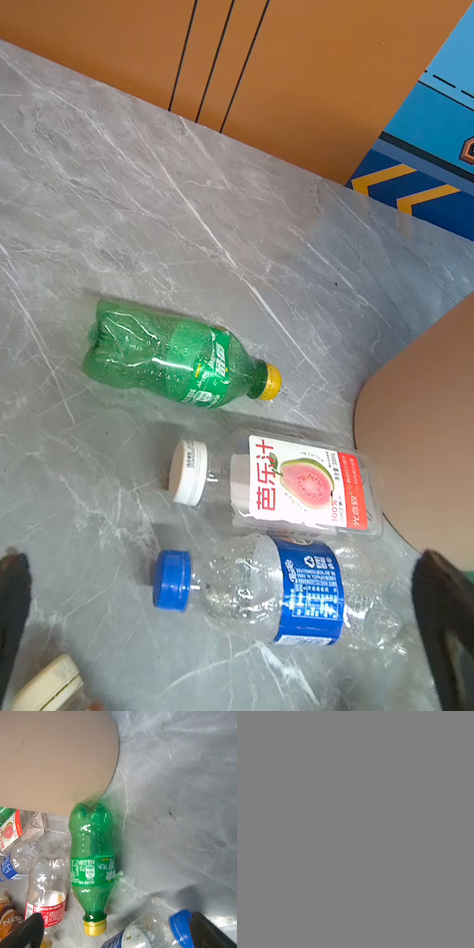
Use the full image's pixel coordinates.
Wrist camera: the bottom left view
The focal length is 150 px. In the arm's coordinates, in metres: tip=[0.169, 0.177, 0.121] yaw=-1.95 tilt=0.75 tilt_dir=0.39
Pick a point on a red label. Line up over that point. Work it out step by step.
Red label: pixel (53, 915)
Where the gripper would land: (163, 880)
Error right in the picture ≈ -0.161 m
Error up in the picture ≈ -0.063 m
Picture right, in the arm's axes = (cos(yaw), sin(yaw)) = (cos(-1.95), sin(-1.95)) = (-0.370, -0.929)
Picture up, in the arm's axes = (-sin(yaw), cos(yaw)) = (0.929, -0.370)
Move = error right × picture right + error up × picture up = -0.161 × (-0.370, -0.929) + (-0.063) × (0.929, -0.370) = (0.001, 0.173) m
New position = tip + move = (0.169, 0.177) + (0.001, 0.173) = (0.170, 0.350) m
Length of the move = √(0.001² + 0.173²) = 0.173 m
Lined up already (within 0.02 m)? 0.173 ≥ 0.02, so no
